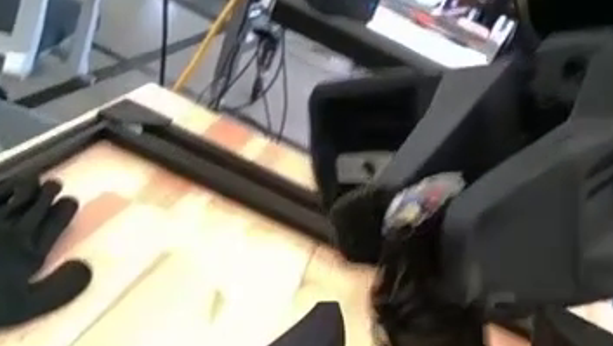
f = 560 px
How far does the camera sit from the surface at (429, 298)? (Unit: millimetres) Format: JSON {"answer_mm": 93}
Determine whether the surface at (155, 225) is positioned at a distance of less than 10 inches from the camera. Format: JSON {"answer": false}
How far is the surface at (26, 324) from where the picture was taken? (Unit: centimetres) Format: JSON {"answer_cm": 43.4}
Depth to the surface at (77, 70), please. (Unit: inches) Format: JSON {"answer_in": 68.2}
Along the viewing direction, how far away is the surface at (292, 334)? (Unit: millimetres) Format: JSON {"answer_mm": 87}
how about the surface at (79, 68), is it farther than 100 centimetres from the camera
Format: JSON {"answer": true}
